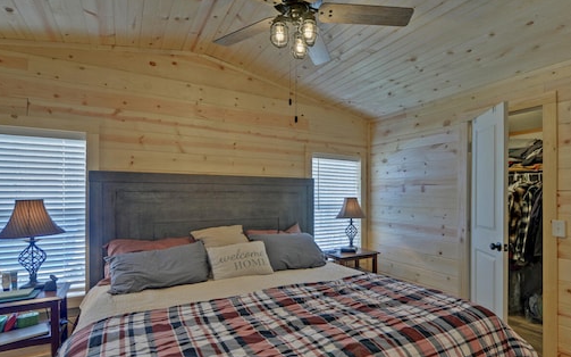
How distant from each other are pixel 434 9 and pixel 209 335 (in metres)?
2.34

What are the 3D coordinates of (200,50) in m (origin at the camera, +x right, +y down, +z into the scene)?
(-0.80, -1.21, 3.32)

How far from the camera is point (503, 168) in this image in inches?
94.8

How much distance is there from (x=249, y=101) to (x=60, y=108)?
1.63 metres

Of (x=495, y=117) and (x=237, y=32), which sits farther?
(x=495, y=117)

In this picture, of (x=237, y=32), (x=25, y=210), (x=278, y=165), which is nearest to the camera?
(x=237, y=32)

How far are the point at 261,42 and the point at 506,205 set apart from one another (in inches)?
95.9

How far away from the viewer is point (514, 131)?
3494mm

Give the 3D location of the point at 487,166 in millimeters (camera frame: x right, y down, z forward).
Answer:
(1704, -100, 2629)

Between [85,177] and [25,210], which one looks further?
[85,177]

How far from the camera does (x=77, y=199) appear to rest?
9.57 feet

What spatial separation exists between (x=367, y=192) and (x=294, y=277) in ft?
7.01

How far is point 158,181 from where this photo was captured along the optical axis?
3.13 meters

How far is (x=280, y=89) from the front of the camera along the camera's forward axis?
3.81m

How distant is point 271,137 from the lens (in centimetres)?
372

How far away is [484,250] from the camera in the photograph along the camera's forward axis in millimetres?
2672

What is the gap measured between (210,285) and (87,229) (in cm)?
131

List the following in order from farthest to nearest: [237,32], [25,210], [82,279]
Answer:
[82,279], [25,210], [237,32]

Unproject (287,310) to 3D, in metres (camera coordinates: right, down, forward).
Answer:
(0.02, 0.72, 1.74)

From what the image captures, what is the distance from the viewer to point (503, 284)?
7.80ft

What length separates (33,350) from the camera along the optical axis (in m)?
2.70

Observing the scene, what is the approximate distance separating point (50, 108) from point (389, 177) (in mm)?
3361

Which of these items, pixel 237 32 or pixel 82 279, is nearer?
pixel 237 32
